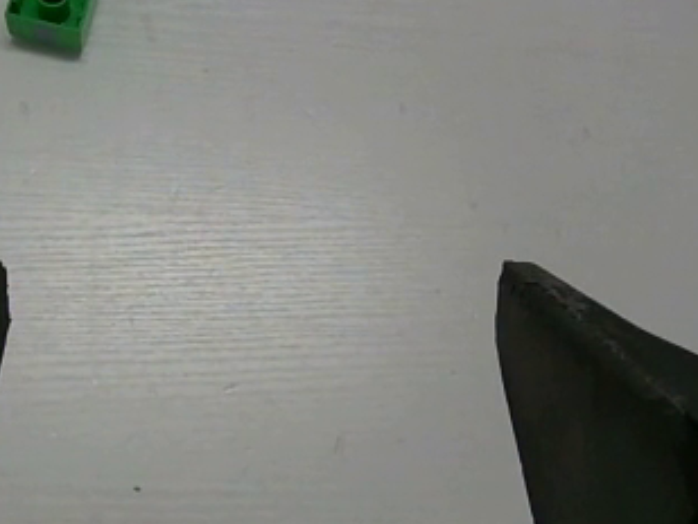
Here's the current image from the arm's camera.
further back: point (129,364) or point (552,5) ... point (552,5)
point (448,190) camera range (inches) ... 15.8
measured distance point (129,364) to point (660,414) (inches) ... 11.4
